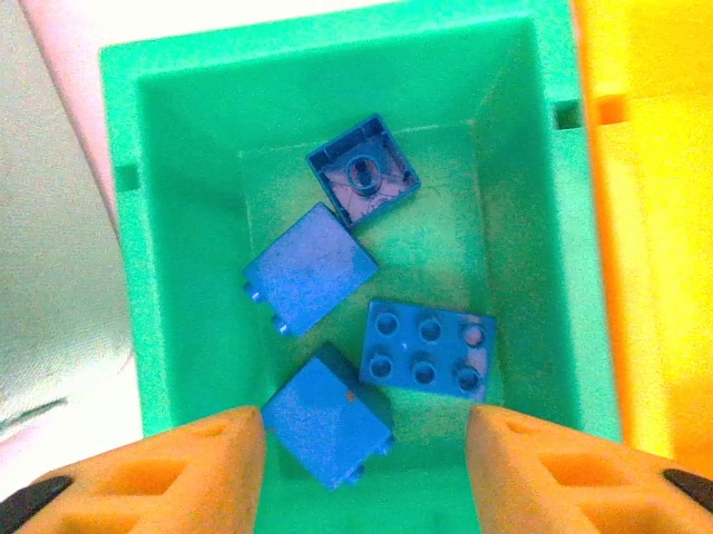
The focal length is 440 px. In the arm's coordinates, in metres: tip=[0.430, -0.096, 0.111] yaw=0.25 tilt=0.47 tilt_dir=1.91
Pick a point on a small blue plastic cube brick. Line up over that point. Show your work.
Small blue plastic cube brick: at (328, 417)
Spot straight below the gripper: (372, 363)
Offset right in the image ≈ -0.016 m
Offset up in the image ≈ -0.017 m
Image right, in the arm's axes = (cos(yaw), sin(yaw)) = (cos(0.25), sin(0.25)) = (0.969, 0.247)
Image up, in the arm's axes = (-sin(yaw), cos(yaw)) = (-0.247, 0.969)
Move = offset right · image right + offset up · image up = -0.016 · (0.969, 0.247) + (-0.017) · (-0.247, 0.969) = (-0.011, -0.020) m
Target = tip + move = (0.430, -0.096) + (-0.011, -0.020) = (0.419, -0.116) m
Distance to move = √((-0.011)² + (-0.020)²) = 0.023 m
Lined up before moving (within 0.02 m)? 0.023 ≥ 0.02, so no
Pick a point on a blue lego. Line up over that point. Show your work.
Blue lego: at (315, 264)
Spot straight below the gripper: (372, 363)
Offset right in the image ≈ -0.019 m
Offset up in the image ≈ 0.038 m
Image right, in the arm's axes = (cos(yaw), sin(yaw)) = (cos(0.25), sin(0.25)) = (0.969, 0.247)
Image up, in the arm's axes = (-sin(yaw), cos(yaw)) = (-0.247, 0.969)
Move = offset right · image right + offset up · image up = -0.019 · (0.969, 0.247) + 0.038 · (-0.247, 0.969) = (-0.028, 0.032) m
Target = tip + move = (0.430, -0.096) + (-0.028, 0.032) = (0.402, -0.064) m
Distance to move = √((-0.028)² + 0.032²) = 0.043 m
Lined up before moving (within 0.02 m)? 0.043 ≥ 0.02, so no
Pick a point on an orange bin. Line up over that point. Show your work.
Orange bin: at (644, 49)
Spot straight below the gripper: (372, 363)
Offset right in the image ≈ 0.083 m
Offset up in the image ≈ 0.100 m
Image right, in the arm's axes = (cos(yaw), sin(yaw)) = (cos(0.25), sin(0.25)) = (0.969, 0.247)
Image up, in the arm's axes = (-sin(yaw), cos(yaw)) = (-0.247, 0.969)
Move = offset right · image right + offset up · image up = 0.083 · (0.969, 0.247) + 0.100 · (-0.247, 0.969) = (0.056, 0.117) m
Target = tip + move = (0.430, -0.096) + (0.056, 0.117) = (0.486, 0.021) m
Distance to move = √(0.056² + 0.117²) = 0.130 m
Lined up before moving (within 0.02 m)? 0.130 ≥ 0.02, so no
